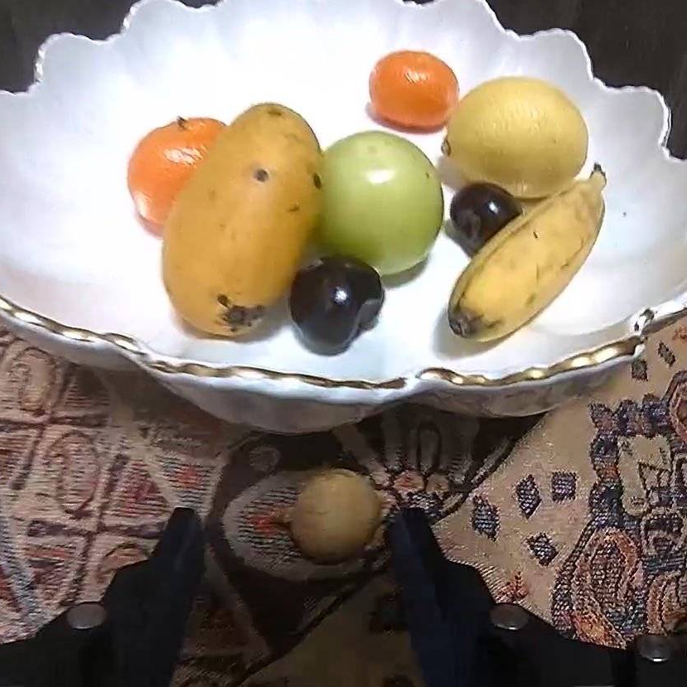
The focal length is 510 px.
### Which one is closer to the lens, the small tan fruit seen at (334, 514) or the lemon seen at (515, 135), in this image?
the small tan fruit

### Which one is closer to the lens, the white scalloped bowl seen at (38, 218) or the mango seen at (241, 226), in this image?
the mango

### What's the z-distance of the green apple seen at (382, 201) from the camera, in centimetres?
14.4 cm

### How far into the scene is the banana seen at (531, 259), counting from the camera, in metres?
0.134 m

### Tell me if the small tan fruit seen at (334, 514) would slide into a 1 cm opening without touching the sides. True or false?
false

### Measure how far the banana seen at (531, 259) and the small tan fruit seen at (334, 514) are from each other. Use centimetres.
9.1 cm

